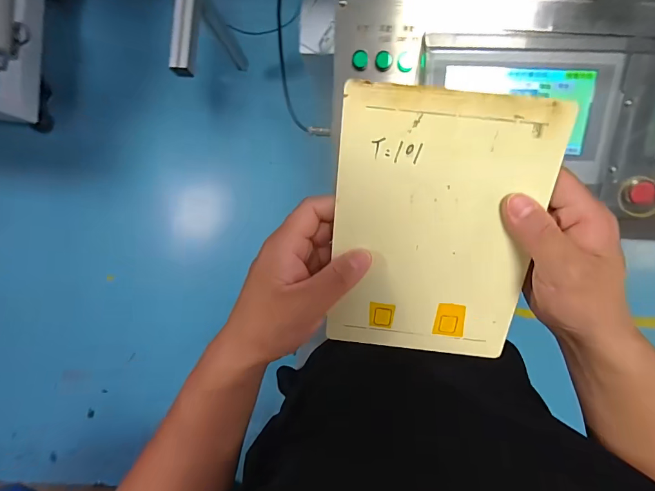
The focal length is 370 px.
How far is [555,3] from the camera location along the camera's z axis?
1.226 feet

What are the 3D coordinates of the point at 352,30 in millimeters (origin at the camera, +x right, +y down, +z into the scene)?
(29, -231, 402)

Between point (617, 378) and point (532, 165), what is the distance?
0.166 metres

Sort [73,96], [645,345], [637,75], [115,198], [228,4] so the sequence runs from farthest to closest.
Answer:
[115,198]
[73,96]
[228,4]
[637,75]
[645,345]

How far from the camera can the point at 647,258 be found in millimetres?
1378

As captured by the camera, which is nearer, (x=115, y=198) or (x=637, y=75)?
(x=637, y=75)

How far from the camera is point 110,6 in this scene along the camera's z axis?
58.25 inches

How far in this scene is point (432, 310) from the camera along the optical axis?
280 mm

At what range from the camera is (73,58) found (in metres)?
1.499

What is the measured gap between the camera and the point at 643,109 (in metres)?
0.378

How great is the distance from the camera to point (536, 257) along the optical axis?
0.748 ft

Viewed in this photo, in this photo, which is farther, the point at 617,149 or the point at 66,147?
the point at 66,147

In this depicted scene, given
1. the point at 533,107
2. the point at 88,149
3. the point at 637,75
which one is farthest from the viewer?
the point at 88,149

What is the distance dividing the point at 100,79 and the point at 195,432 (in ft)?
5.707

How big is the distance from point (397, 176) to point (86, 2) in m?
1.735

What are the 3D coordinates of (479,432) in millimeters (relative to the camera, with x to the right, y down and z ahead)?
(152, 186, 364)

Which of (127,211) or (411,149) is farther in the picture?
(127,211)

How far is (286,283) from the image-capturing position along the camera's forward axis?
0.245 meters

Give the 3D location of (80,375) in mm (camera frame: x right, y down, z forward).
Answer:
(-1149, 613, 1835)

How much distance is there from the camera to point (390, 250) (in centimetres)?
26.3

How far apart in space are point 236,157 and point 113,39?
65.7 cm

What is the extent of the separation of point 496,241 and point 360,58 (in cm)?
26.7

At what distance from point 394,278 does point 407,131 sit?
0.341 ft
